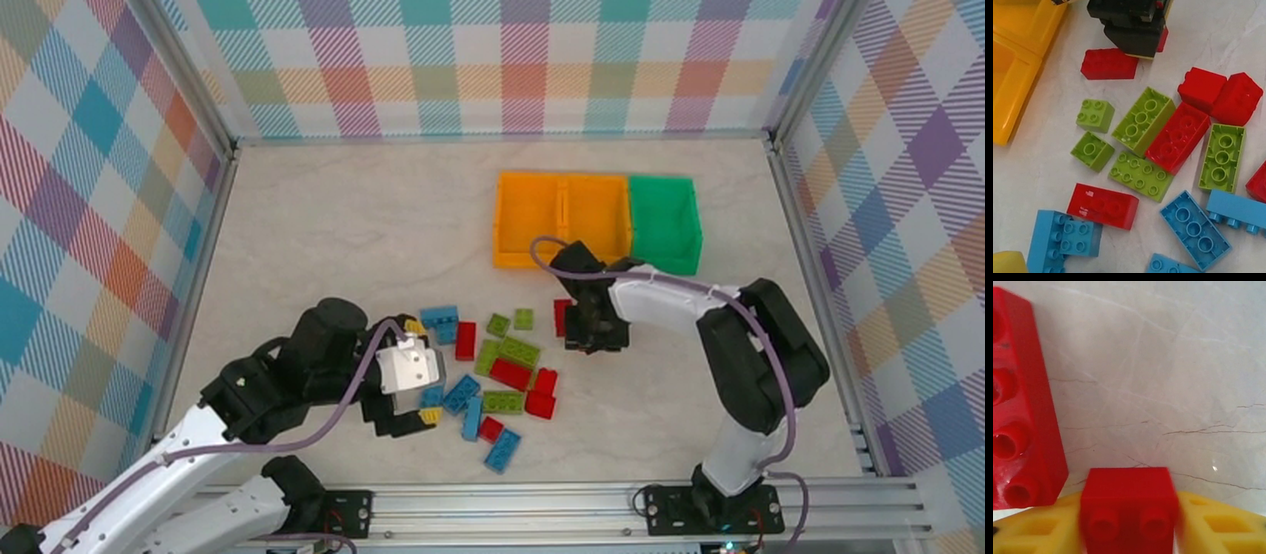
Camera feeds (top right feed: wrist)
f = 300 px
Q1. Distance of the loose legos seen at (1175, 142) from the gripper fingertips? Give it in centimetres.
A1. ~19.3 cm

